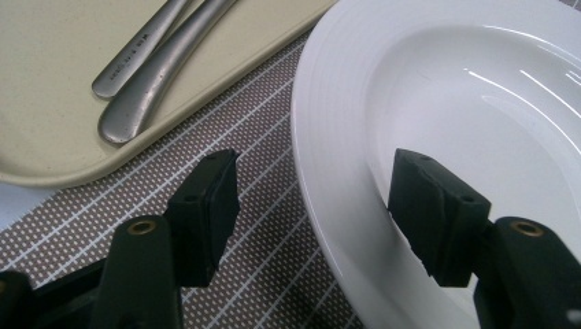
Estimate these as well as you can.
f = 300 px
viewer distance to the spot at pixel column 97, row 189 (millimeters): 114
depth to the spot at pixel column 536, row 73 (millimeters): 163
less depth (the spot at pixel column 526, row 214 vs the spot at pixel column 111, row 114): spot at pixel column 111, row 114
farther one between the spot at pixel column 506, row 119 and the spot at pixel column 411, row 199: spot at pixel column 506, row 119
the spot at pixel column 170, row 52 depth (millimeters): 139
